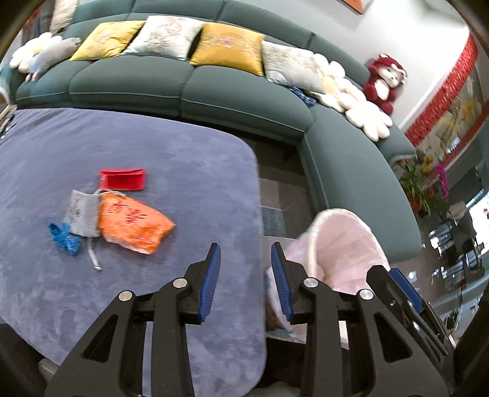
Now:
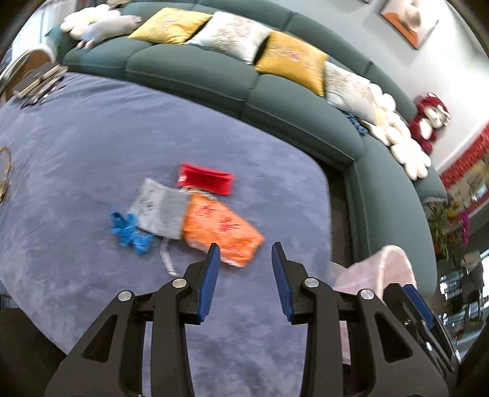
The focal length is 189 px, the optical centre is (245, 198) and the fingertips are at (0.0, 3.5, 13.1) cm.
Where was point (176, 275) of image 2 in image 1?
[100, 269]
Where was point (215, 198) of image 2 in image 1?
[125, 195]
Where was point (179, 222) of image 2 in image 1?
[95, 221]
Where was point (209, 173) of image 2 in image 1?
[122, 173]
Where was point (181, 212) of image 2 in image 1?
[95, 212]
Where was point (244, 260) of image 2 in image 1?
[152, 247]
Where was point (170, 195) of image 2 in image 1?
[89, 200]
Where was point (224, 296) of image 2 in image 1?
[144, 284]
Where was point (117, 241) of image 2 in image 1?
[57, 248]
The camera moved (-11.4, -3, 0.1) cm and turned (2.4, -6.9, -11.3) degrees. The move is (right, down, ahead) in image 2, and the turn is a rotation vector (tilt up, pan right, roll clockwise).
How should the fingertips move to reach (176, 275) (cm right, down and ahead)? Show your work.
Same point in image 1: (100, 269)
Lens distortion: too large to triangulate
Depth by eye ≈ 22.3 cm
Right of the camera ≈ -9.2 cm
Down from the camera ≈ 10.2 cm
From the fingertips = (right, down, depth) - fingertips = (-9.2, 10.2, 22.3) - (0.0, 3.5, 13.1) = (-9.2, 6.7, 9.2) cm
Between the fingers? no
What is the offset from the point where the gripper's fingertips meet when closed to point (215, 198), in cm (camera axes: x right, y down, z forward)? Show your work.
Same point in image 1: (125, 195)
Lens distortion: too large to triangulate
Depth by eye ≈ 28.5 cm
Right of the camera = (x - centre x) × depth / focal length = (215 - 245) × 28.5 / 189 = -4.5 cm
Down from the camera = (y - centre y) × depth / focal length = (198 - 198) × 28.5 / 189 = 0.0 cm
From the fingertips = (right, down, depth) - fingertips = (-4.5, 0.0, 28.5) - (0.0, 3.5, 13.1) = (-4.5, -3.5, 15.4) cm
Between the fingers? no
